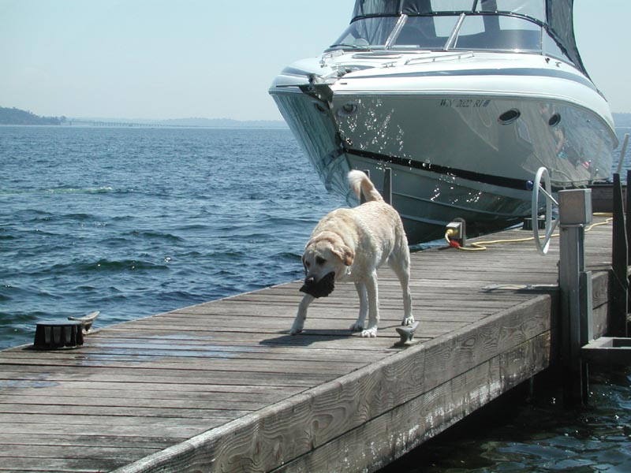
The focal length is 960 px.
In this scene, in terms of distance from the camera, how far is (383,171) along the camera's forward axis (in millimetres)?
12781

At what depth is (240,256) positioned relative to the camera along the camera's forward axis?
1869 cm

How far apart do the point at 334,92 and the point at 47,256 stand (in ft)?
28.3

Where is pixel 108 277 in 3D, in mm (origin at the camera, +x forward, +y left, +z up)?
(16156, 3476, -695)

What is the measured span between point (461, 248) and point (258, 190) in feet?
86.5

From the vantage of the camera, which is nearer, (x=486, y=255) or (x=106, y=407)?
(x=106, y=407)

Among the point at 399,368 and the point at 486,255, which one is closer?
the point at 399,368

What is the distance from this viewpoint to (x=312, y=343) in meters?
5.92

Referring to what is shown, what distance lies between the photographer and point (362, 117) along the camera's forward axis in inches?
479

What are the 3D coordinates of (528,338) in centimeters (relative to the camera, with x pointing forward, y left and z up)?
(723, -160, -77)

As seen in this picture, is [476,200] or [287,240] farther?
[287,240]

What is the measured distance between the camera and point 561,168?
1470 cm

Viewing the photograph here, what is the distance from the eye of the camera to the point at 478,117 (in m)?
12.7

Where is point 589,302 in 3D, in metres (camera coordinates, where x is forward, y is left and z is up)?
(7.73, -2.20, -0.53)

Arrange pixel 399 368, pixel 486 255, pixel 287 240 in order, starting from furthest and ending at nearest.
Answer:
pixel 287 240
pixel 486 255
pixel 399 368

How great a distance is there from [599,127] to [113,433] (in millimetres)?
12873

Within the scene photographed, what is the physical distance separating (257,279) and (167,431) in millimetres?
11806

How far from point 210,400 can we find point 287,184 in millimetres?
36539

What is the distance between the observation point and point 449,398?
5.97m

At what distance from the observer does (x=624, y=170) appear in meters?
35.7

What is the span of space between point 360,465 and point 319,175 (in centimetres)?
992

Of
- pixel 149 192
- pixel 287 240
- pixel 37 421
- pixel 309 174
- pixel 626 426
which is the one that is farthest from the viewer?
pixel 309 174

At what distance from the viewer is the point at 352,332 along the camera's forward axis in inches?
246
